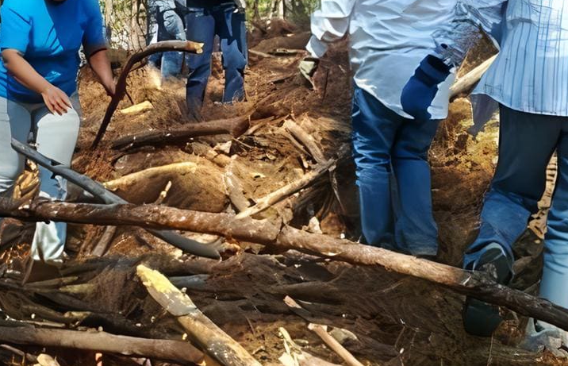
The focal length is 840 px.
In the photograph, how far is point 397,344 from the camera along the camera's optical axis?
3714 mm

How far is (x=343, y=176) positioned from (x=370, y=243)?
115 centimetres

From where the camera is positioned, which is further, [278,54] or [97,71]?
[278,54]

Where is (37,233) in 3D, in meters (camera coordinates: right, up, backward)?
(-1.37, -0.28, -4.57)

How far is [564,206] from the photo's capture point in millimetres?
3840

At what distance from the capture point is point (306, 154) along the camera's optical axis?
19.9 ft

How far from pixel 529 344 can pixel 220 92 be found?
5.13 metres

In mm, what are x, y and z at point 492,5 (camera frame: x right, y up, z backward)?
(930, 795, -3889)

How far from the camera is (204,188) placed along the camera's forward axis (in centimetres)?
567

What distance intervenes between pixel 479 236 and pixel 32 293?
2082 mm

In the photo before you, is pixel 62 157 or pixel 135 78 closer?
pixel 62 157

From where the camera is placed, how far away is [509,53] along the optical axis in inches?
151

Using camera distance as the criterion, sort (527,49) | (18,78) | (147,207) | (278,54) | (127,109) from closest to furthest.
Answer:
1. (147,207)
2. (527,49)
3. (18,78)
4. (127,109)
5. (278,54)

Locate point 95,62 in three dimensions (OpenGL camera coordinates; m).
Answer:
(-1.13, 0.72, -4.96)

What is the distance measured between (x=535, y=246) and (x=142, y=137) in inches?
115

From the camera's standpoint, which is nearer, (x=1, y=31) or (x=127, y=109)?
(x=1, y=31)

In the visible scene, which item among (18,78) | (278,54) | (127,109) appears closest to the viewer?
(18,78)

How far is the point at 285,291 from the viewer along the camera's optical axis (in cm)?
395

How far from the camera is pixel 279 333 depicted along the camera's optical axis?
3.50 m

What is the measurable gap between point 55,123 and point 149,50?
2.42ft

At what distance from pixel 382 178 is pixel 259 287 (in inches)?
38.7

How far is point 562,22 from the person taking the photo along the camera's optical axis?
146 inches

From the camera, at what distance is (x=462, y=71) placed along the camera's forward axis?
691 centimetres
